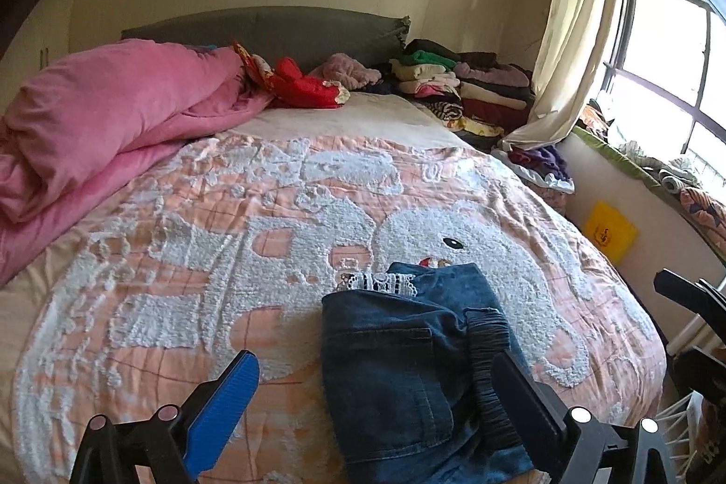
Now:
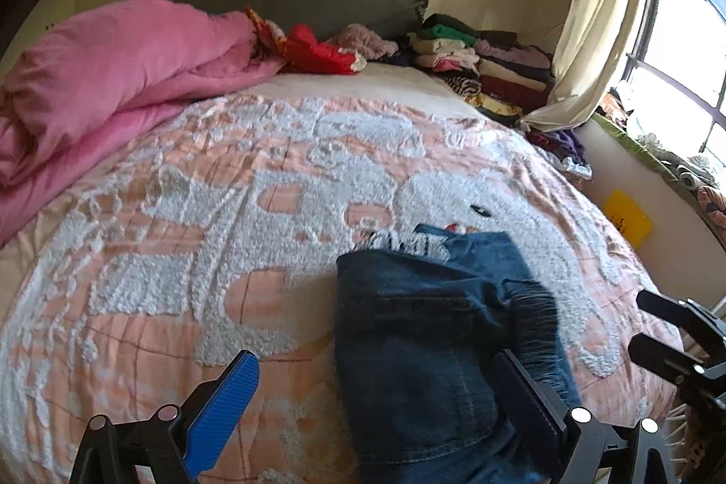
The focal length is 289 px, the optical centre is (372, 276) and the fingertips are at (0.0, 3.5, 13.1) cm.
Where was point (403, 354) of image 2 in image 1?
[375, 376]
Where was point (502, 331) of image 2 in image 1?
[459, 354]
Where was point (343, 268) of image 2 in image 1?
[326, 307]
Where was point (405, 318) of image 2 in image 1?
[376, 347]
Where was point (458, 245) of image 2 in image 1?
[426, 280]
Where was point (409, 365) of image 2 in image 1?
[380, 384]
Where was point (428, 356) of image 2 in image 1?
[396, 376]
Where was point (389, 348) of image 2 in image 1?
[364, 371]
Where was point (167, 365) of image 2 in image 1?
[184, 390]
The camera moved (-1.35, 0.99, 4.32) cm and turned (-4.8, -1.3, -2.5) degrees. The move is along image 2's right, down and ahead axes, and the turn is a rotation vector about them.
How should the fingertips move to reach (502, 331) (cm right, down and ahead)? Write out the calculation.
Same point in image 1: (459, 354)
Lens distortion: too large to triangulate
Depth ≈ 16.5 cm
Right of the camera ≈ 8.2 cm
Down from the camera ≈ 3.4 cm
Offset = (right, down, depth) - fingertips = (8.2, 3.4, 16.5) - (0.0, 3.5, 13.1) = (8.2, -0.1, 3.4) cm
Between the fingers? no
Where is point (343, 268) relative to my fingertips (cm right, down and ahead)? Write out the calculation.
Same point in image 1: (326, 307)
Lens distortion: small
With the camera's turn undone = (326, 307) rotated by (4.8, 1.3, 2.5) degrees = (332, 281)
Disparity in y = 281 - 268 = 13 px
Pixels from centre = 281 - 276 = 5 px
Depth = (focal length * move down - pixels from centre * move ahead) / disparity = (289 * 0.99 - 5 * 4.32) / 13 = (286.11 - 21.6) / 13 = 264.51 / 13 = 20.3 cm
Right of the camera = (x - centre x) * depth / focal length = (343 - 372) * 20.3 / 289 = -2.0 cm
Down from the camera = (y - centre y) * depth / focal length = (268 - 276) * 20.3 / 289 = -0.6 cm
Offset = (right, down, depth) - fingertips = (-2.0, -0.6, 20.3) - (0.0, 3.5, 13.1) = (-2.0, -4.1, 7.2) cm
Between the fingers? no
